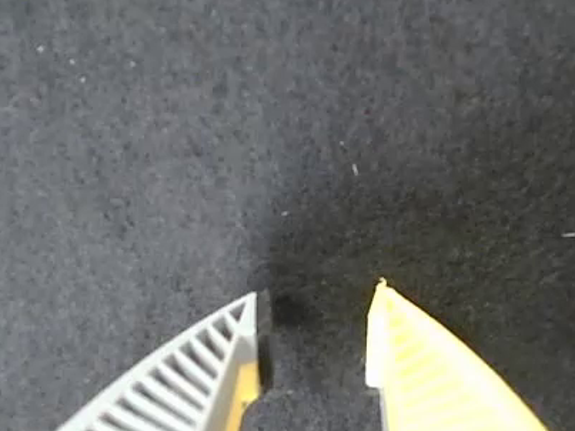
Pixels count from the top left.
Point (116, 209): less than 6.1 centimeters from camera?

No

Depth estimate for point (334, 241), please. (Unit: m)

0.12 meters

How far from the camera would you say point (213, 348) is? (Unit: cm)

11 centimeters

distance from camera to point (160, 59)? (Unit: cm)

12 centimeters

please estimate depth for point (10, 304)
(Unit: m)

0.13 meters

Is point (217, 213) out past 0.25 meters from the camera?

No

